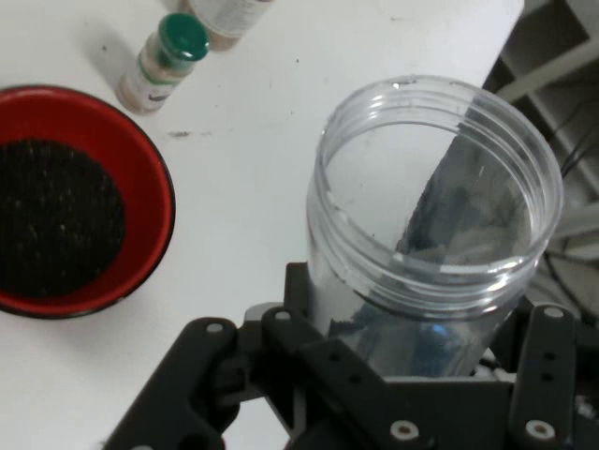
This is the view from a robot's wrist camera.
Q1. How far into the scene is the black linkage at 310,376, counting from the camera?
A1. 11.3 cm.

Q2. Tell me the distance between the camera and the red bowl at 140,177.
A2. 42.0 cm.

Q3. camera to the small green-capped spice bottle at 164,58 distance pls
A3. 40.0 cm.

